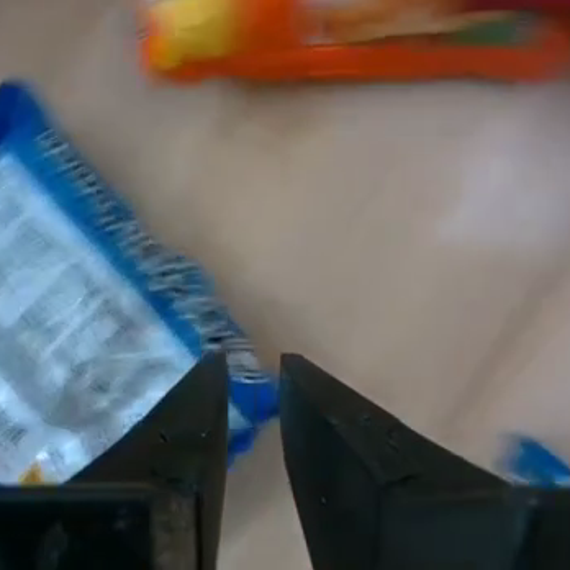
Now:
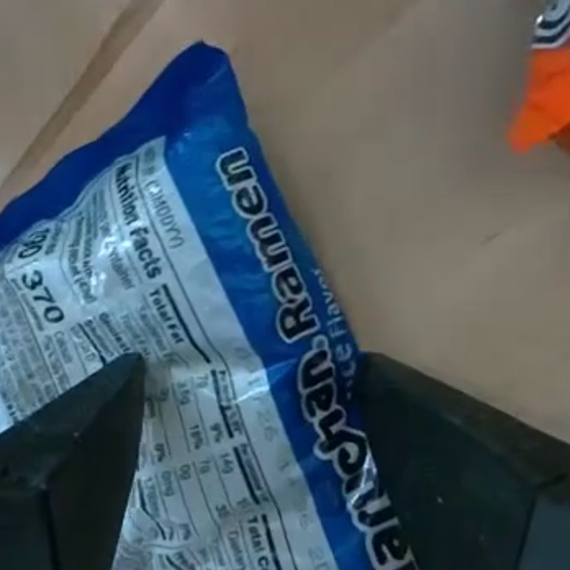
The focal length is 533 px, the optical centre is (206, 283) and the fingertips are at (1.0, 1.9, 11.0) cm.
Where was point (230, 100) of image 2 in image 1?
[32, 109]
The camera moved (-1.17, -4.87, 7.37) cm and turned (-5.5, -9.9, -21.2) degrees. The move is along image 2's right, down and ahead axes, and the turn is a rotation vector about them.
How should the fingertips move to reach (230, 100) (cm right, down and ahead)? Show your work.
Same point in image 1: (32, 109)
Lens distortion: small
Corrected for the turn = (32, 109) rotated by (5.5, 9.9, 21.2) degrees = (206, 22)
Disparity in y = 22 - 100 = -78 px
Pixels from centre = 22 - 283 = -261 px
Depth = (focal length * move down - pixels from centre * move ahead) / disparity = (533 * (-4.87) - (-261) * 7.37) / (-78) = (-2595.71 - (-1923.57)) / (-78) = -672.14 / (-78) = 8.6 cm
Right of the camera = (x - centre x) * depth / focal length = (230 - 206) * 8.6 / 533 = 0.4 cm
Down from the camera = (y - centre y) * depth / focal length = (100 - 283) * 8.6 / 533 = -3.0 cm
From the fingertips = (right, down, depth) - fingertips = (0.4, -3.0, 8.6) - (1.0, 1.9, 11.0) = (-0.6, -4.9, -2.4) cm
Would closing now pinch that exact spot? no
